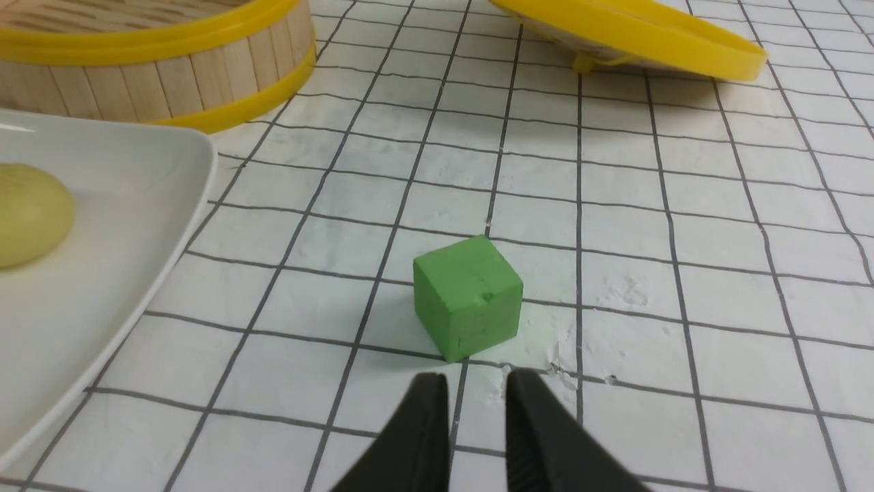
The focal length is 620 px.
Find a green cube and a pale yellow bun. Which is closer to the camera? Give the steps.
Green cube: at (466, 279), depth: about 25.1 cm
Pale yellow bun: at (37, 206), depth: about 27.7 cm
Comparison: 25.1 < 27.7
Closer: green cube
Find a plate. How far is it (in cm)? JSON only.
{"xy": [134, 169], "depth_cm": 33.8}
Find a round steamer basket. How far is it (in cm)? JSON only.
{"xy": [192, 63], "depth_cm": 35.3}
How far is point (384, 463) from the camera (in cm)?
8.3
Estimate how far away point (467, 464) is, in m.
0.232
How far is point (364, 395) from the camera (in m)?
0.252
